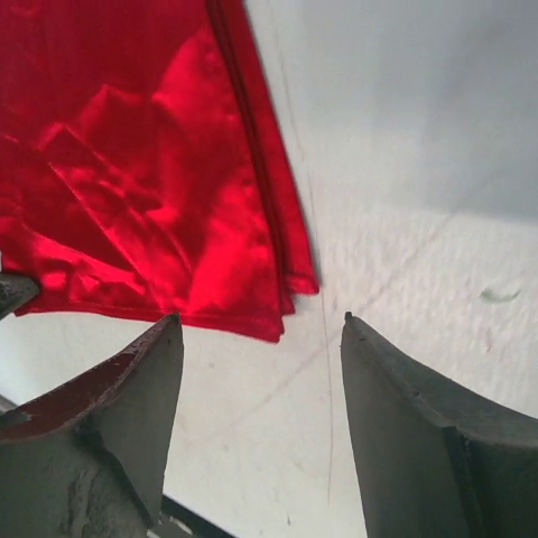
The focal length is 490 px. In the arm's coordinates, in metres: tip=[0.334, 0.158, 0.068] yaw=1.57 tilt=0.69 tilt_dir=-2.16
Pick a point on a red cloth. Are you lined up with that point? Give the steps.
Red cloth: at (95, 103)
Spot straight below the gripper: (344, 250)
Offset right in the image: about -0.131 m
Offset up in the image: about 0.042 m
Image right, in the arm's axes = (cos(yaw), sin(yaw)) = (cos(1.57), sin(1.57)) = (0.001, 1.000)
Image up, in the arm's axes = (-sin(yaw), cos(yaw)) = (-1.000, 0.001)
Move = offset right * image right + offset up * image up = -0.131 * (0.001, 1.000) + 0.042 * (-1.000, 0.001) = (-0.042, -0.131) m
Goal = tip + move = (0.334, 0.158) + (-0.042, -0.131) = (0.292, 0.027) m
Length of the move = sqrt((-0.042)^2 + (-0.131)^2) = 0.138 m
Lined up (within 0.02 m)? 0.138 >= 0.02, so no
